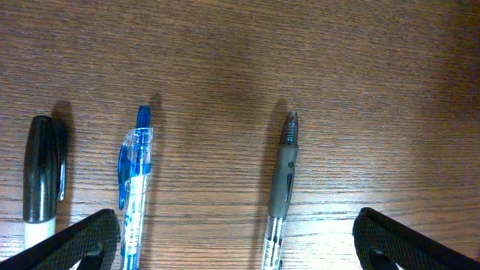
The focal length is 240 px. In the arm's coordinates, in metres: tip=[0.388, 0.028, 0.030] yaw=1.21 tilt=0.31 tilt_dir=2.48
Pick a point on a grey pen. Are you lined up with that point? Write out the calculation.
Grey pen: pixel (283, 180)
Spot straight below the gripper: (232, 185)
Offset right in the image ≈ 0.026 m
Offset up in the image ≈ 0.005 m
Image right, in the arm's axes = (cos(yaw), sin(yaw)) = (cos(1.21), sin(1.21)) = (0.353, 0.936)
Image up, in the arm's axes = (-sin(yaw), cos(yaw)) = (-0.936, 0.353)
Move = offset right · image right + offset up · image up = 0.026 · (0.353, 0.936) + 0.005 · (-0.936, 0.353) = (0.004, 0.026) m
Target = tip + move = (0.388, 0.028) + (0.004, 0.026) = (0.392, 0.054) m
Distance to move = √(0.004² + 0.026²) = 0.026 m
Lined up (within 0.02 m)? 0.026 ≥ 0.02, so no
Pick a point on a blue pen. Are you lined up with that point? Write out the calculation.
Blue pen: pixel (135, 180)
Spot straight below the gripper: (232, 185)
Offset right in the image ≈ -0.048 m
Offset up in the image ≈ 0.008 m
Image right, in the arm's axes = (cos(yaw), sin(yaw)) = (cos(1.21), sin(1.21)) = (0.353, 0.936)
Image up, in the arm's axes = (-sin(yaw), cos(yaw)) = (-0.936, 0.353)
Move = offset right · image right + offset up · image up = -0.048 · (0.353, 0.936) + 0.008 · (-0.936, 0.353) = (-0.024, -0.042) m
Target = tip + move = (0.388, 0.028) + (-0.024, -0.042) = (0.364, -0.014) m
Distance to move = √((-0.024)² + (-0.042)²) = 0.048 m
Lined up (within 0.02 m)? 0.048 ≥ 0.02, so no
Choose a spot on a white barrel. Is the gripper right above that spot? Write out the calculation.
White barrel: pixel (40, 232)
Spot straight below the gripper: (232, 185)
Offset right in the image ≈ -0.094 m
Offset up in the image ≈ -0.017 m
Image right, in the arm's axes = (cos(yaw), sin(yaw)) = (cos(1.21), sin(1.21)) = (0.353, 0.936)
Image up, in the arm's axes = (-sin(yaw), cos(yaw)) = (-0.936, 0.353)
Move = offset right · image right + offset up · image up = -0.094 · (0.353, 0.936) + (-0.017) · (-0.936, 0.353) = (-0.017, -0.094) m
Target = tip + move = (0.388, 0.028) + (-0.017, -0.094) = (0.371, -0.066) m
Distance to move = √((-0.017)² + (-0.094)²) = 0.096 m
Lined up (within 0.02 m)? 0.096 ≥ 0.02, so no
